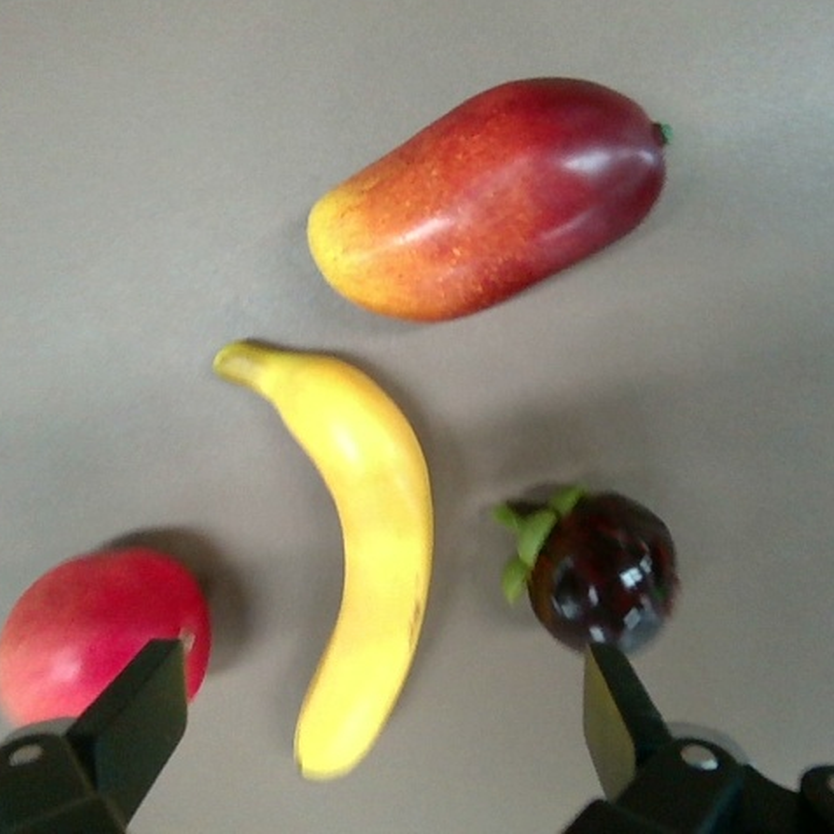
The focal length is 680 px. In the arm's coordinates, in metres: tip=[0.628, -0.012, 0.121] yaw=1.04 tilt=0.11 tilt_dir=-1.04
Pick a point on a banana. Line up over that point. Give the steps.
Banana: pixel (369, 539)
Spot straight below the gripper: (413, 540)
Error right in the image ≈ -0.017 m
Error up in the image ≈ 0.001 m
Image right, in the arm's axes = (cos(yaw), sin(yaw)) = (cos(1.04), sin(1.04)) = (0.506, 0.862)
Image up, in the arm's axes = (-sin(yaw), cos(yaw)) = (-0.862, 0.506)
Move = error right · image right + error up · image up = -0.017 · (0.506, 0.862) + 0.001 · (-0.862, 0.506) = (-0.009, -0.014) m
New position = tip + move = (0.628, -0.012) + (-0.009, -0.014) = (0.619, -0.026) m
Distance to move = √((-0.009)² + (-0.014)²) = 0.017 m
Already lined up (within 0.02 m)? 0.017 < 0.02, so yes
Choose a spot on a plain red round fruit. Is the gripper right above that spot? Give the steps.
Plain red round fruit: pixel (98, 633)
Spot straight below the gripper: (413, 540)
Error right in the image ≈ -0.113 m
Error up in the image ≈ -0.027 m
Image right, in the arm's axes = (cos(yaw), sin(yaw)) = (cos(1.04), sin(1.04)) = (0.506, 0.862)
Image up, in the arm's axes = (-sin(yaw), cos(yaw)) = (-0.862, 0.506)
Move = error right · image right + error up · image up = -0.113 · (0.506, 0.862) + (-0.027) · (-0.862, 0.506) = (-0.034, -0.111) m
New position = tip + move = (0.628, -0.012) + (-0.034, -0.111) = (0.594, -0.123) m
Distance to move = √((-0.034)² + (-0.111)²) = 0.116 m
Lined up (within 0.02 m)? 0.116 ≥ 0.02, so no
